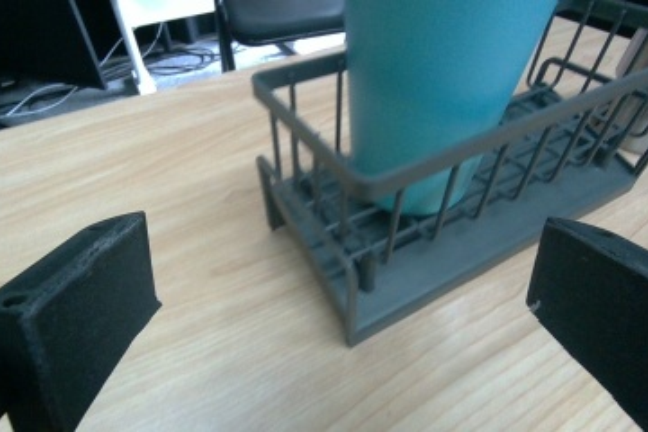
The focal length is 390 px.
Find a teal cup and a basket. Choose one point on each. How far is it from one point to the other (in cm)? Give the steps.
Teal cup: pixel (440, 51), depth ~ 12.7 cm
Basket: pixel (382, 279), depth ~ 19.7 cm
Offset in the image plane ~ 8.6 cm
Depth offset = 19.7 - 12.7 = 7.0 cm
Distance = sqrt(offset in the image plane**2 + depth offset**2) = sqrt(8.6**2 + 7.0**2) = 11.1 cm
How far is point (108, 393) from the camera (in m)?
0.180
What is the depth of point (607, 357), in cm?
7.0
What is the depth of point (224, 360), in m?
0.190
